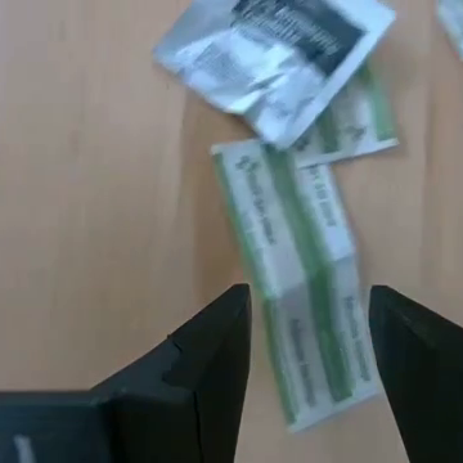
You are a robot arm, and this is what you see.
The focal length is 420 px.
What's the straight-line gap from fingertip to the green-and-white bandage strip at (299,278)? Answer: About 1.9 cm.
